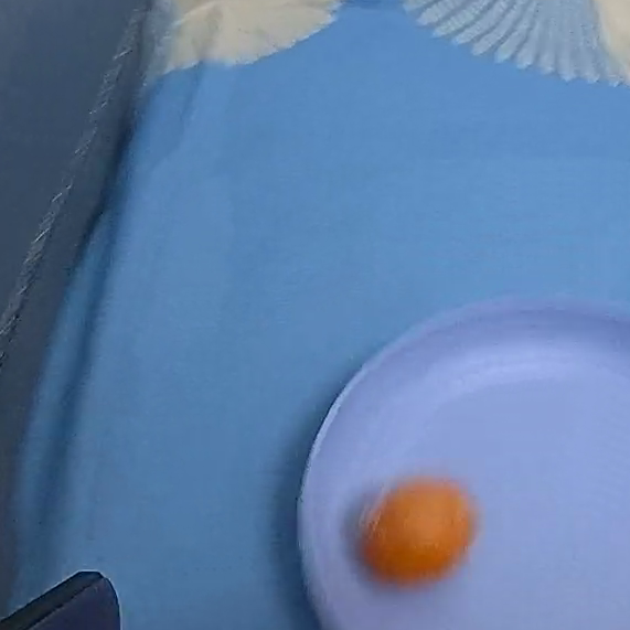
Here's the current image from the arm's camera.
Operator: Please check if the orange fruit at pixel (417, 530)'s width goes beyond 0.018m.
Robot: yes
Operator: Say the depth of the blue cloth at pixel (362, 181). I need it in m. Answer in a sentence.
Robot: Seen from the camera, the blue cloth at pixel (362, 181) lies at a depth of 0.421m.
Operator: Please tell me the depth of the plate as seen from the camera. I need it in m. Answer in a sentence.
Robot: Judging by eye, the plate is 0.314m from the camera.
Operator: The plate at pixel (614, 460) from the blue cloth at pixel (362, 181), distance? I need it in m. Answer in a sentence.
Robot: The 3D distance between the plate at pixel (614, 460) and the blue cloth at pixel (362, 181) comes to 0.201m.
